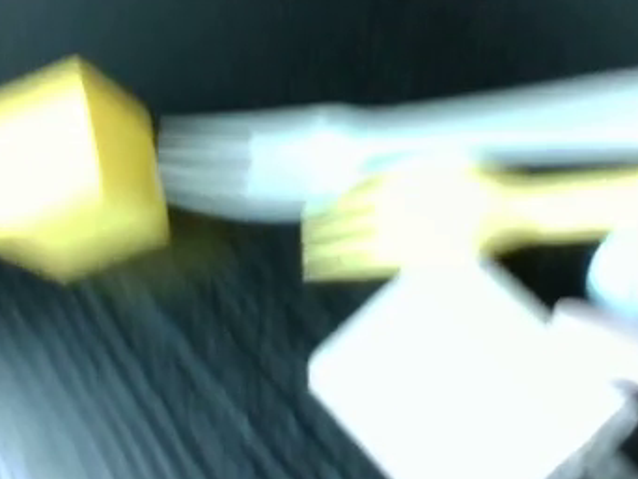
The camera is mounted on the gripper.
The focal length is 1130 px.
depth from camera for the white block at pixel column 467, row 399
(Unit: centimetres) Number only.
23.6
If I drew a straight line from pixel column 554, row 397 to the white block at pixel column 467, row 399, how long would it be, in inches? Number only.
0.7
